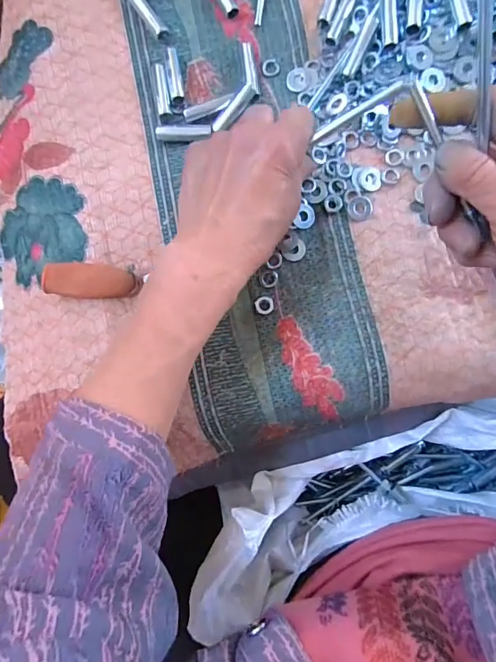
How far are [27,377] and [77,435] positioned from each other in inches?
5.30

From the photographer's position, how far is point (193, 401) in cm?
30.8

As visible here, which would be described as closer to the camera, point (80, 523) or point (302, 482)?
point (80, 523)

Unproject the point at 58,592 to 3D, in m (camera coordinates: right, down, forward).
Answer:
(-0.094, 0.130, 0.210)

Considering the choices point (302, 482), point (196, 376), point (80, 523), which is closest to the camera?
point (80, 523)

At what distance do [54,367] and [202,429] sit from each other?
124 mm

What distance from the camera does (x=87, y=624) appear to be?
20.5 centimetres

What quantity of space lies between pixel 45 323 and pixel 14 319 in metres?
0.039

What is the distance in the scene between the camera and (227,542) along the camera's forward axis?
0.315 m

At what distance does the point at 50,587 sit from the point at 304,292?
0.237 metres

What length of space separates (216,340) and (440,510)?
0.252 m

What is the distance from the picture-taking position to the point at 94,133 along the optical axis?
0.335 metres

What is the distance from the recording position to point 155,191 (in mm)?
330

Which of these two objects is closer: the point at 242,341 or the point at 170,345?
the point at 170,345

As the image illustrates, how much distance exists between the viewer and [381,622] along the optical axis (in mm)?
239

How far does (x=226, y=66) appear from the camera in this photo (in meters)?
0.340

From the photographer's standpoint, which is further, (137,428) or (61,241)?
(61,241)

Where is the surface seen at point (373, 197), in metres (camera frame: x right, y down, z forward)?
(0.096, -0.103, 0.325)

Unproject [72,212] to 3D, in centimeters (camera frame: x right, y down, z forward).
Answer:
(-13.7, -9.3, 33.0)

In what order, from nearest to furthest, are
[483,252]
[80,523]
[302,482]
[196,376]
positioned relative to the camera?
[80,523]
[483,252]
[196,376]
[302,482]

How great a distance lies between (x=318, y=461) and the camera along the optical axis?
0.356 metres

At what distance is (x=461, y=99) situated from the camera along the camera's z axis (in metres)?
0.227

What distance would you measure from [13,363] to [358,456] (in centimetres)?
29.5
